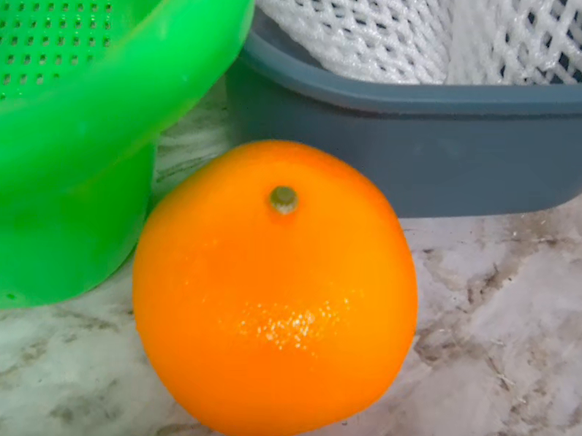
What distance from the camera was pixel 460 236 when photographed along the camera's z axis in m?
0.183

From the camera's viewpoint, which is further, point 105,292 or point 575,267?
point 575,267

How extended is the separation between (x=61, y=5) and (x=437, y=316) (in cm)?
20.3

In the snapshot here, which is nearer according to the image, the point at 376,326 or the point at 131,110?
the point at 131,110

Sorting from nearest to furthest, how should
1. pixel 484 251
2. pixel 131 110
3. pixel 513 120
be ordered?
pixel 131 110
pixel 513 120
pixel 484 251

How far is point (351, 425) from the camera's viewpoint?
0.458 feet

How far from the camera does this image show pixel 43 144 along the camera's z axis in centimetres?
6.5

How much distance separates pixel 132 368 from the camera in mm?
139

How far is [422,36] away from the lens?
0.609ft

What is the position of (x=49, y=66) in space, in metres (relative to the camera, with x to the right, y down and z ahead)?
(-0.101, -0.058, 0.203)

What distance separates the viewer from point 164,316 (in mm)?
102

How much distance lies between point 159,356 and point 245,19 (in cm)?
6.6

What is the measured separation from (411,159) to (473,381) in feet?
0.219

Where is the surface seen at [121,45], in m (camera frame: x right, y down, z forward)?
(-0.026, -0.024, 0.074)

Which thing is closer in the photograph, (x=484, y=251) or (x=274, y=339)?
(x=274, y=339)

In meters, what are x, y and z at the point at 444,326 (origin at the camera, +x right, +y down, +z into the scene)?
(0.049, 0.034, 0.162)

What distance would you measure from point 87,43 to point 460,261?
17.3 cm

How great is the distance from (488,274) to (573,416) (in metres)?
0.047

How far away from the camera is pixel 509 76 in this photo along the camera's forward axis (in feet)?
0.550

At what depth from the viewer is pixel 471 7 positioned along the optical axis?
0.179 meters

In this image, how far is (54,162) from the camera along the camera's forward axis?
0.216 feet

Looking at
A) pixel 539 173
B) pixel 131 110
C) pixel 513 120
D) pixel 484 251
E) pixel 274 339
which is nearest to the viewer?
pixel 131 110

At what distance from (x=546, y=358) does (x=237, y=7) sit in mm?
138
